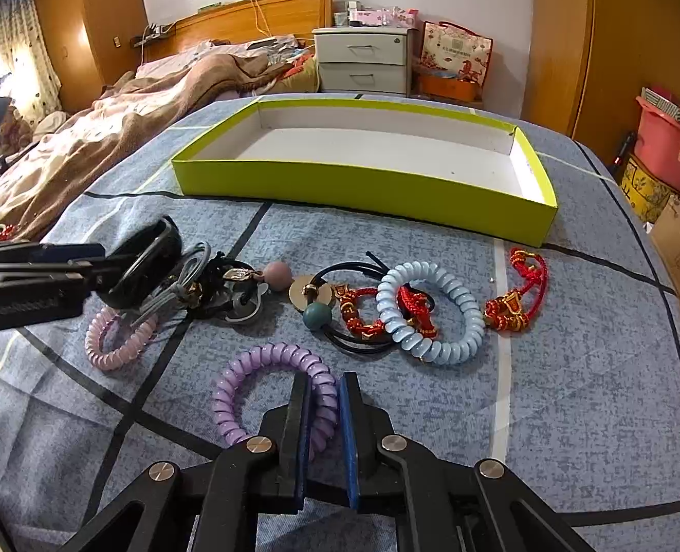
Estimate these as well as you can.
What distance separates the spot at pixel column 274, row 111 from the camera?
312 mm.
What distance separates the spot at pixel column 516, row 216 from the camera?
167 mm.
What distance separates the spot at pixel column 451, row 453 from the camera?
101 mm.
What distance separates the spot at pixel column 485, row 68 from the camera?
1188 mm.
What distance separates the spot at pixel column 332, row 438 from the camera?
109 mm.
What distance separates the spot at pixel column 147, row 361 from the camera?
130 mm.
